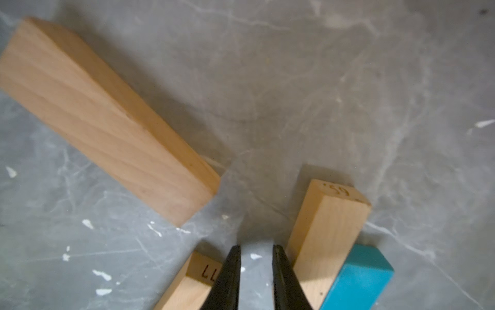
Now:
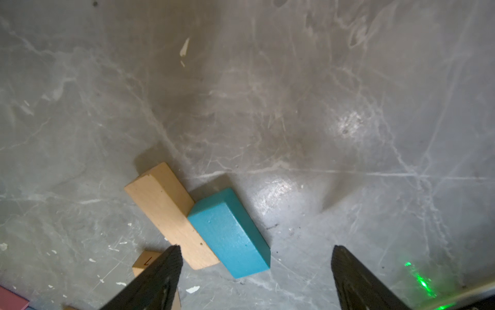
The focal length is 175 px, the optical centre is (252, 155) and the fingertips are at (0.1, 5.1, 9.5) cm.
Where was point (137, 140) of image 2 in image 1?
[355, 149]
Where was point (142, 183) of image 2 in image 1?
[350, 207]
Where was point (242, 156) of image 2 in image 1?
[416, 230]
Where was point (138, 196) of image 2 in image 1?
[326, 213]
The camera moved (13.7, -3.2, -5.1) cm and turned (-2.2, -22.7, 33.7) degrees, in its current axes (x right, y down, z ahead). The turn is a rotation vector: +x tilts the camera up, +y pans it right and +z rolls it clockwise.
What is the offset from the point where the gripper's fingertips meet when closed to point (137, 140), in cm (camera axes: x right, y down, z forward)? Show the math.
In image 1: (355, 149)
Lens distortion: small
With the camera's turn undone = (355, 149) rotated by (2.2, 22.7, -33.7) degrees = (445, 34)
Disparity in x = 445 - 137 = 308 px
Pixels from centre = 445 - 252 = 193 px
Depth = (focal length * move right - pixels from centre * move ahead) / disparity = (175 * 13.7 - 193 * (-5.1)) / 308 = (2397.5 - (-984.3)) / 308 = 3381.8 / 308 = 11.0 cm
Right of the camera = (x - centre x) * depth / focal length = (137 - 252) * 11.0 / 175 = -7.2 cm
Down from the camera = (y - centre y) * depth / focal length = (140 - 155) * 11.0 / 175 = -0.9 cm
Offset = (right, down, depth) - fingertips = (-7.2, -0.9, 11.0) - (0.1, 5.1, 9.5) = (-7.3, -6.0, 1.5) cm
Would the fingertips close on that exact spot? no
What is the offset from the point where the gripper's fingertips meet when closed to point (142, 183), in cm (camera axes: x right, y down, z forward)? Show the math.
In image 1: (350, 207)
Lens distortion: small
With the camera's turn undone = (350, 207) rotated by (2.2, 22.7, -33.7) degrees = (490, 105)
Disparity in x = 490 - 142 = 348 px
Pixels from centre = 490 - 252 = 238 px
Depth = (focal length * move right - pixels from centre * move ahead) / disparity = (175 * 13.7 - 238 * (-5.1)) / 348 = (2397.5 - (-1213.8)) / 348 = 3611.3 / 348 = 10.4 cm
Right of the camera ≈ -6.6 cm
Down from the camera ≈ 1.5 cm
Offset = (right, down, depth) - fingertips = (-6.6, 1.5, 10.4) - (0.1, 5.1, 9.5) = (-6.7, -3.6, 0.9) cm
Would the fingertips close on that exact spot? no
